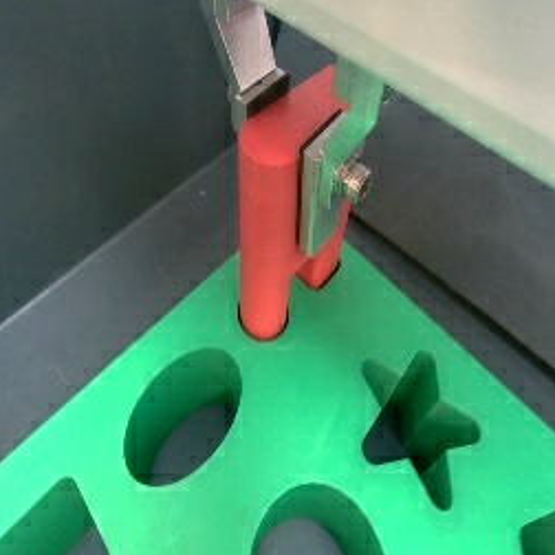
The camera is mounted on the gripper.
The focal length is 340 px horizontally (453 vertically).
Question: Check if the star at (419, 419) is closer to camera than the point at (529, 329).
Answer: yes

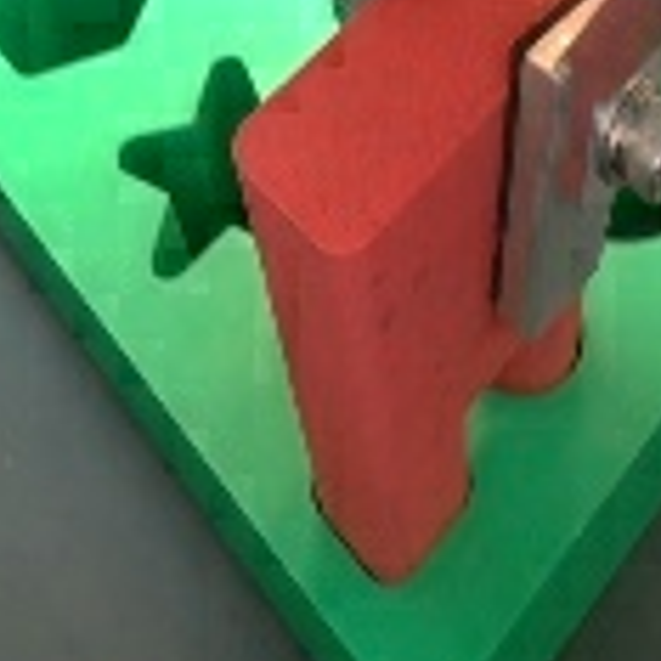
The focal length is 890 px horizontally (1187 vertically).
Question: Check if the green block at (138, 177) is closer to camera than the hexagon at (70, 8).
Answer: yes

